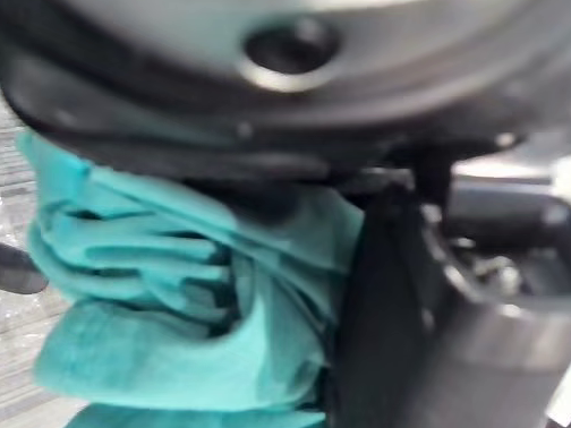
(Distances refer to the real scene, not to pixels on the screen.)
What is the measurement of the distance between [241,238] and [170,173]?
0.73 inches

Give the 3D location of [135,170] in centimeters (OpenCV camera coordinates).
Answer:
(-2.9, -0.8, 6.5)

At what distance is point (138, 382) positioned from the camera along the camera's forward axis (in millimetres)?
69

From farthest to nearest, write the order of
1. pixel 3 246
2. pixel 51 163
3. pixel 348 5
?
pixel 3 246, pixel 51 163, pixel 348 5

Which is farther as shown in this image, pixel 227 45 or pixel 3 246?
pixel 3 246

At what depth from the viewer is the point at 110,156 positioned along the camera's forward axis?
0.06 metres

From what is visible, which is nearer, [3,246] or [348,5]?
[348,5]

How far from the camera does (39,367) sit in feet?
0.24

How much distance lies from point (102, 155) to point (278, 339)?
0.05 metres

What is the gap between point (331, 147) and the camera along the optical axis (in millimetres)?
56

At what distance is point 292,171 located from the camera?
0.06 meters

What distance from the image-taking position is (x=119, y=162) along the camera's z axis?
6.2 centimetres

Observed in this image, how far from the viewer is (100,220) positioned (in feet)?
0.23

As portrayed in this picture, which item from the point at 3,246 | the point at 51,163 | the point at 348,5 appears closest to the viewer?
the point at 348,5

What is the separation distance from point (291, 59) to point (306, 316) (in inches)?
1.90

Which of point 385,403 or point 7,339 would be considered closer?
point 385,403

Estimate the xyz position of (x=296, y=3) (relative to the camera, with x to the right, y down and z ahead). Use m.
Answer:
(0.001, -0.026, 0.045)

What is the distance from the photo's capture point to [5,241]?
532mm

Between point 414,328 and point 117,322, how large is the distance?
0.06 m

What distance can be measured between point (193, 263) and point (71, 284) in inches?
1.10

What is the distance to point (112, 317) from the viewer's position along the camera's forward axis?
72 millimetres

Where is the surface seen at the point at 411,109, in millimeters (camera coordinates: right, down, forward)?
(18, -15, 51)
